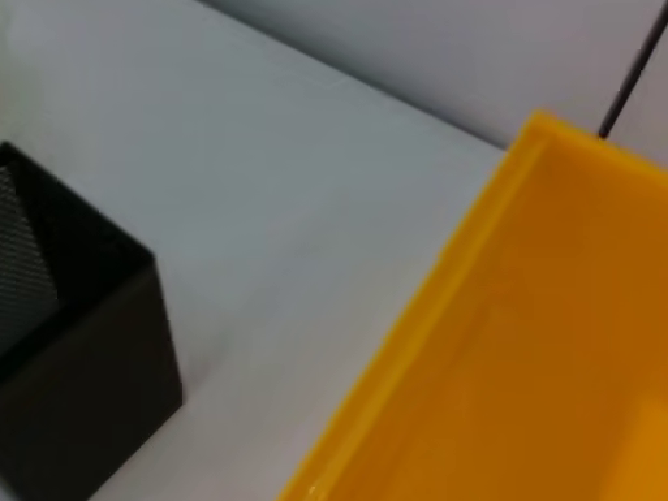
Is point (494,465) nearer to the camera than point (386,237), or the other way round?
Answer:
I'd say point (494,465).
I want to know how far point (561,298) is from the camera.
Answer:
It's 35.4 centimetres away.
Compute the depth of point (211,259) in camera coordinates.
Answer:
38.1 centimetres or so.
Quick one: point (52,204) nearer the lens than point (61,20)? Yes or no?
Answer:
yes
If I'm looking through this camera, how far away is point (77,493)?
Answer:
Point (77,493) sits about 30.1 centimetres away.
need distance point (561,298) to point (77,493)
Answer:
That's roughly 21.7 centimetres.
